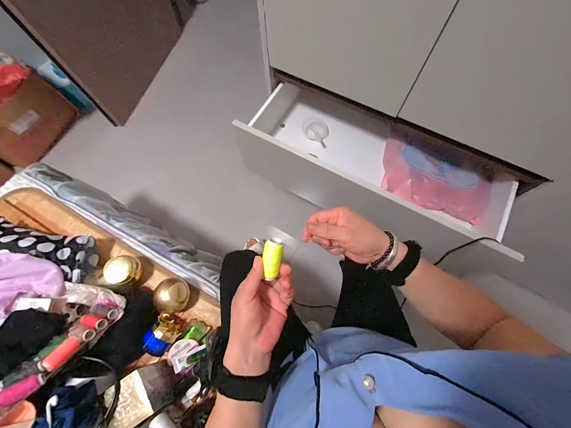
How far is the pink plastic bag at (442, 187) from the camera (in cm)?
83.3
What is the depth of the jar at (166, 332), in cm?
55.0
